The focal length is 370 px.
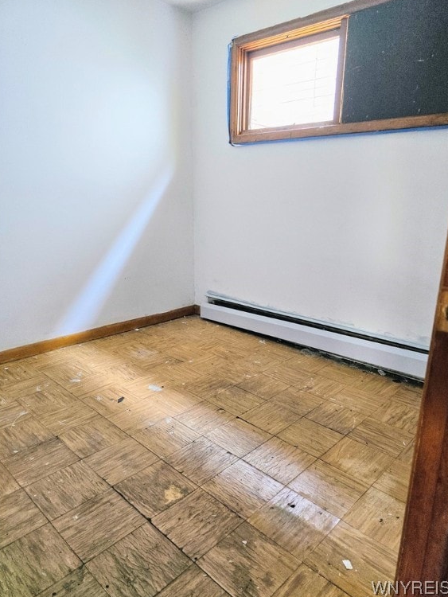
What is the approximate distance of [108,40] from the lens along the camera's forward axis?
2430 millimetres

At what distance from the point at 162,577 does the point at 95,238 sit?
2117 mm

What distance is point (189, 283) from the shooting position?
326cm

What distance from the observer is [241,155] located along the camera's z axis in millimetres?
2725

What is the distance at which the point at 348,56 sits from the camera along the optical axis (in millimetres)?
2074

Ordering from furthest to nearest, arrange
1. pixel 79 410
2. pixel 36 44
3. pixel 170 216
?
pixel 170 216 > pixel 36 44 > pixel 79 410

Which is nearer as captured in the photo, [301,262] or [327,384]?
[327,384]

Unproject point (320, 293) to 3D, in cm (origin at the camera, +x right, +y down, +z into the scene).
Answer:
(64, -3, 246)

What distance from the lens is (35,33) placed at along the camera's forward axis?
83.4 inches

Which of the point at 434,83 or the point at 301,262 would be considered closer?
the point at 434,83

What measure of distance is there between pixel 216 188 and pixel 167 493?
2.29m

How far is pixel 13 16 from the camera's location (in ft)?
6.66

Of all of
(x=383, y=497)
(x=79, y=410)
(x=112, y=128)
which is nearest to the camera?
(x=383, y=497)

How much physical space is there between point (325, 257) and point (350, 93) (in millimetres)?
946

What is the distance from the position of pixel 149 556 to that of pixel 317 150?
2230 millimetres

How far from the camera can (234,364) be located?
7.57 ft

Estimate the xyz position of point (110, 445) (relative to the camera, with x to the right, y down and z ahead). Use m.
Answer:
(-0.47, 0.61, 1.54)

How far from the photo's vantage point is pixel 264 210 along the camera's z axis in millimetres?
2664

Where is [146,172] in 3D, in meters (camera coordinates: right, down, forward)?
(-0.59, -0.95, 2.79)

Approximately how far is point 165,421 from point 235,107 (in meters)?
2.21

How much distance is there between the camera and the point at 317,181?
235 centimetres

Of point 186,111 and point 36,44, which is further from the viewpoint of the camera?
point 186,111

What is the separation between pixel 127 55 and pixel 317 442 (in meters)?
2.69
